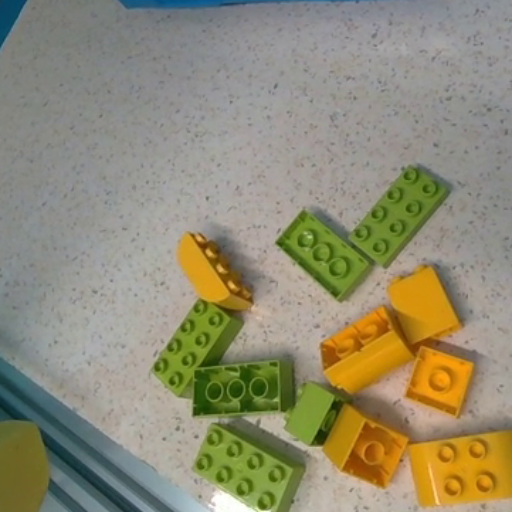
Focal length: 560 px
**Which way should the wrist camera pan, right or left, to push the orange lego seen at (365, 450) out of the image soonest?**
left

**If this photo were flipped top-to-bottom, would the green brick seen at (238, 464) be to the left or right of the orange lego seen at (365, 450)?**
left

